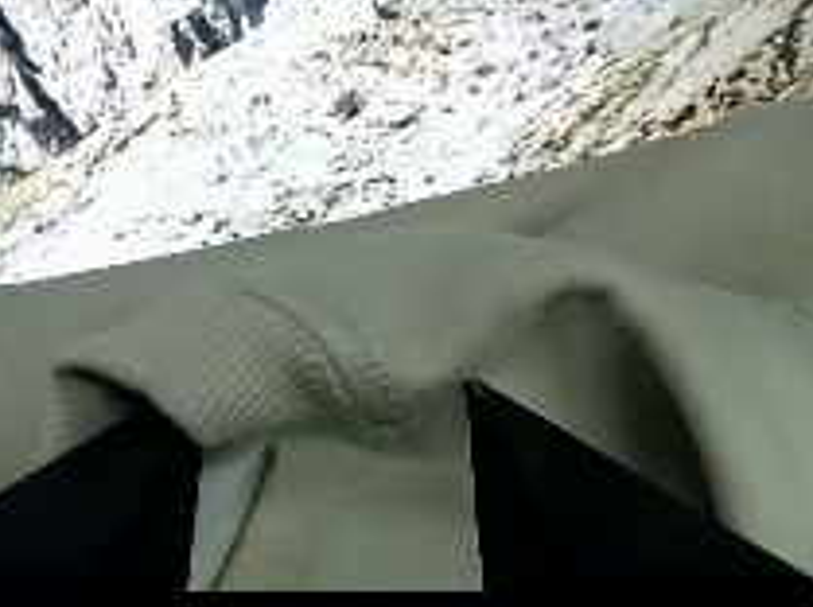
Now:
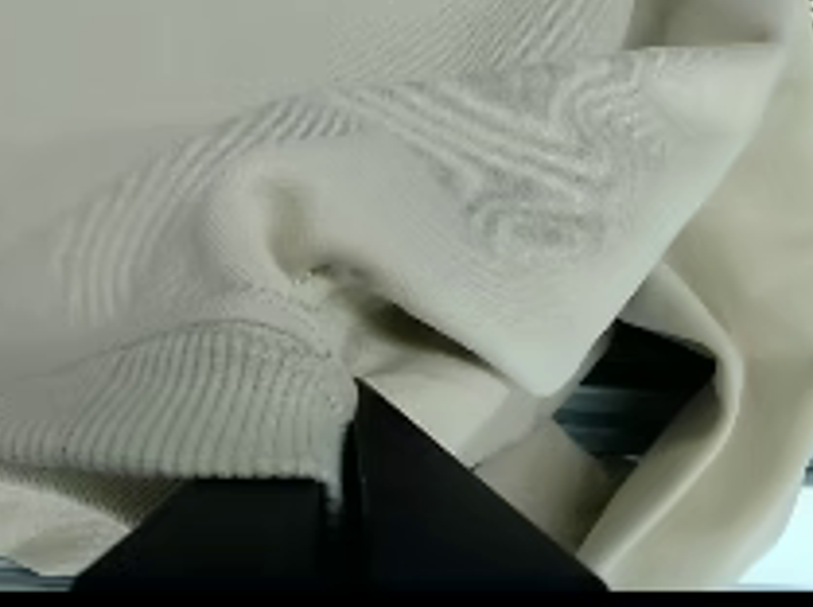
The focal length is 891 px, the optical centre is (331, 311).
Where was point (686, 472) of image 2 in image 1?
out of view
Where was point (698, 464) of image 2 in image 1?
out of view
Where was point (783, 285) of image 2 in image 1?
out of view
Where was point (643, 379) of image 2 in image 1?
out of view
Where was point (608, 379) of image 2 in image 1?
out of view
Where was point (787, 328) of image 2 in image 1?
out of view
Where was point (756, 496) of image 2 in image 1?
out of view
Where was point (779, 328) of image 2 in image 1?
out of view
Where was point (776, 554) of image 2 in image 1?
out of view
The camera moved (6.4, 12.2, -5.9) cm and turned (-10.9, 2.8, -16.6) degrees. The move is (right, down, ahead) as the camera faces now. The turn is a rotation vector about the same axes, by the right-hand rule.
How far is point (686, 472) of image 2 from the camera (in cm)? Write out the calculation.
Same point in image 1: out of view, so can't triangulate
Depth by eye ~ 37.7 cm
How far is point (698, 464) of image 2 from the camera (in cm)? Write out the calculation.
Same point in image 1: out of view, so can't triangulate
Depth by eye ~ 37.5 cm
